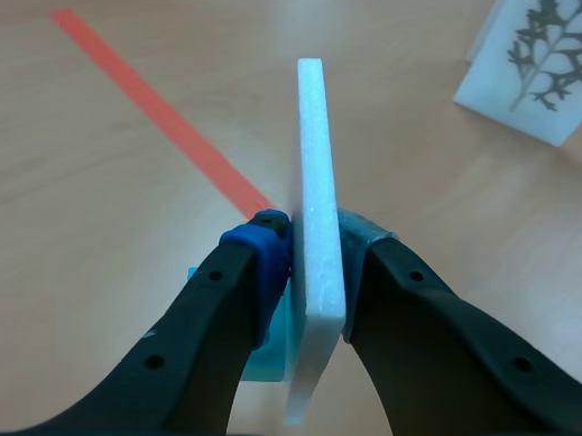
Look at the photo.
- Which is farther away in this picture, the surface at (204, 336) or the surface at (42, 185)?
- the surface at (42, 185)
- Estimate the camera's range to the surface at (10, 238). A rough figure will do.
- 23 centimeters
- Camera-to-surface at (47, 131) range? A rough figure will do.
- 29 centimeters
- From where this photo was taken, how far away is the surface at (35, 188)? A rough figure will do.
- 26 centimeters
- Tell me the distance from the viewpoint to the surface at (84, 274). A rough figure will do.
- 23 centimeters
